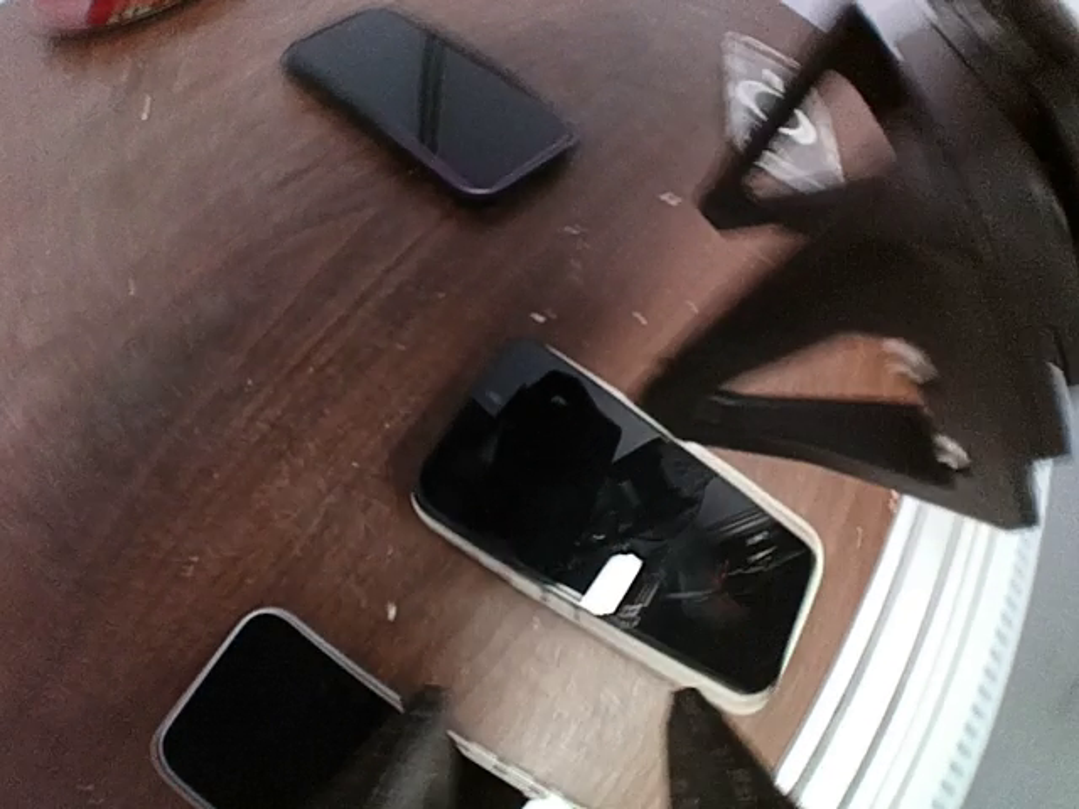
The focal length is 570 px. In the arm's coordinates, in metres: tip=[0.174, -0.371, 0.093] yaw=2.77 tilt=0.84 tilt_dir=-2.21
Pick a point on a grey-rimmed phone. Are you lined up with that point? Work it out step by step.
Grey-rimmed phone: pixel (279, 722)
Going straight down, the gripper lands at: (483, 678)
Offset right in the image: about -0.065 m
Offset up in the image: about -0.018 m
Image right, in the arm's axes = (cos(yaw), sin(yaw)) = (cos(2.77), sin(2.77)) = (-0.932, 0.363)
Image up, in the arm's axes = (-sin(yaw), cos(yaw)) = (-0.363, -0.932)
Move = offset right * image right + offset up * image up = -0.065 * (-0.932, 0.363) + (-0.018) * (-0.363, -0.932) = (0.067, -0.007) m
Goal = tip + move = (0.174, -0.371) + (0.067, -0.007) = (0.241, -0.378) m
Length of the move = sqrt(0.067^2 + (-0.007)^2) = 0.067 m
Lined up (within 0.02 m)? 0.067 >= 0.02, so no
